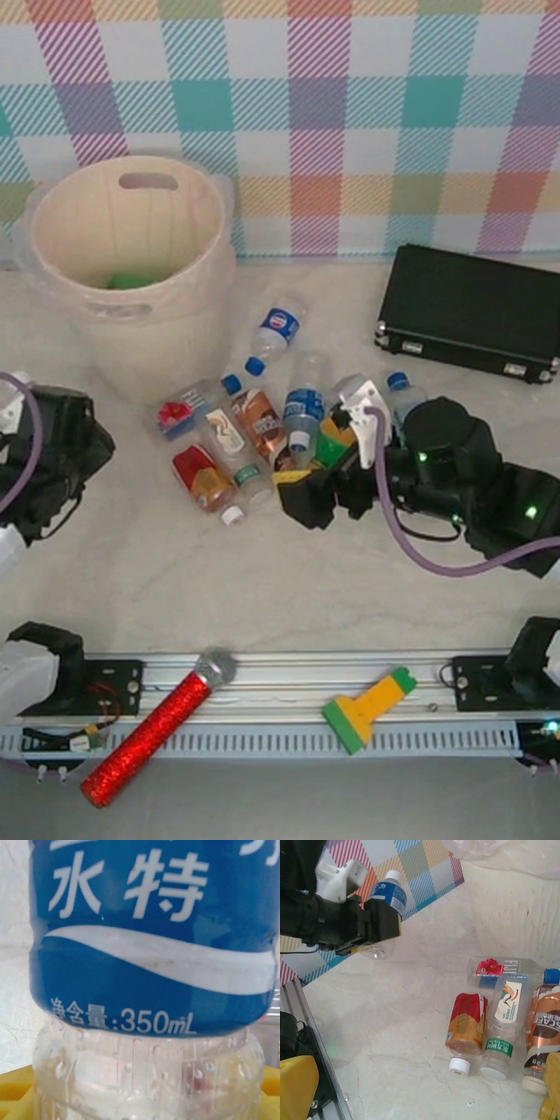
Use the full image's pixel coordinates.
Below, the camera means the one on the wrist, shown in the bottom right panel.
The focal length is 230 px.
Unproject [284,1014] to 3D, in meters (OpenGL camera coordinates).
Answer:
(-0.231, -0.059, -0.396)

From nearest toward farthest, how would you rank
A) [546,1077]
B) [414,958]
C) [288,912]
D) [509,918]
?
[546,1077] → [288,912] → [509,918] → [414,958]

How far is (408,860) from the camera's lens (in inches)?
27.20

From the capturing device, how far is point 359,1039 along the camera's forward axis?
474mm

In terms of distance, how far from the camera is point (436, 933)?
63.1 cm

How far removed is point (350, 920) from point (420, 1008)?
245 millimetres

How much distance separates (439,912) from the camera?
0.69 m

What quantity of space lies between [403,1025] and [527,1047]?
23.2 cm

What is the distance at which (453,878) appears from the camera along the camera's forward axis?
81.5 cm

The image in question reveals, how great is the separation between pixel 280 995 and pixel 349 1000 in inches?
9.66

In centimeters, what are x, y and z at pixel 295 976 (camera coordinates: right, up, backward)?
(-36.9, 1.1, -68.7)

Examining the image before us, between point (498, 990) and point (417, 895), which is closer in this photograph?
point (498, 990)

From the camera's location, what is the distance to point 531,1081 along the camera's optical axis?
0.30 metres

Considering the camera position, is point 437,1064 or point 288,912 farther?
point 437,1064

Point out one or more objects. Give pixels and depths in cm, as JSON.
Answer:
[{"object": "bin", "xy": [534, 904], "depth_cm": 32.9}, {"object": "white-capped bottle", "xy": [389, 896], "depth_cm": 35.6}]

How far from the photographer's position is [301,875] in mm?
227

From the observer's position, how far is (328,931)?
0.29 meters

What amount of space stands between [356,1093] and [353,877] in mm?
348
